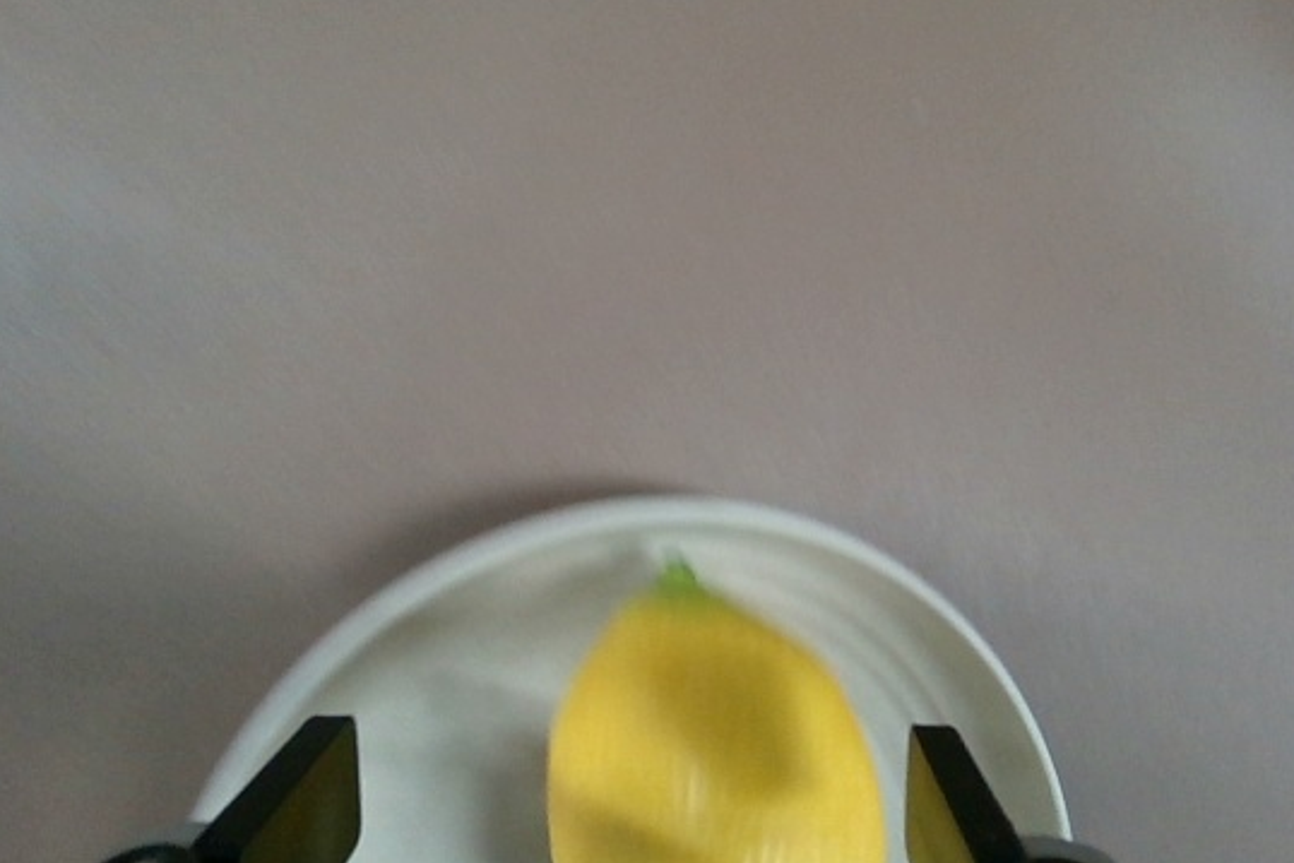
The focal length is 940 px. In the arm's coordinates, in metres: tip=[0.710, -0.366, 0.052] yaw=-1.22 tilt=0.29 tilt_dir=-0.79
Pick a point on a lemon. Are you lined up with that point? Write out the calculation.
Lemon: pixel (715, 804)
Spot straight below the gripper: (634, 768)
Gap right in the image: about 0.012 m
Gap up in the image: about -0.004 m
Image right, in the arm's axes = (cos(yaw), sin(yaw)) = (cos(-1.22), sin(-1.22)) = (0.344, -0.939)
Image up, in the arm's axes = (-sin(yaw), cos(yaw)) = (0.939, 0.344)
Move = gap right * image right + gap up * image up = 0.012 * (0.344, -0.939) + (-0.004) * (0.939, 0.344) = (0.000, -0.013) m
Goal = tip + move = (0.710, -0.366) + (0.000, -0.013) = (0.710, -0.379) m
Length of the move = sqrt(0.000^2 + (-0.013)^2) = 0.013 m
Lined up (within 0.02 m)? 0.013 < 0.02, so yes
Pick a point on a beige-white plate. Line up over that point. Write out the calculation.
Beige-white plate: pixel (453, 664)
Spot straight below the gripper: (634, 768)
Gap right in the image: about -0.030 m
Gap up in the image: about 0.011 m
Image right, in the arm's axes = (cos(yaw), sin(yaw)) = (cos(-1.22), sin(-1.22)) = (0.344, -0.939)
Image up, in the arm's axes = (-sin(yaw), cos(yaw)) = (0.939, 0.344)
Move = gap right * image right + gap up * image up = -0.030 * (0.344, -0.939) + 0.011 * (0.939, 0.344) = (0.000, 0.032) m
Goal = tip + move = (0.710, -0.366) + (0.000, 0.032) = (0.710, -0.334) m
Length of the move = sqrt(0.000^2 + 0.032^2) = 0.032 m
Lined up to begin with (within 0.02 m)? 0.032 >= 0.02, so no
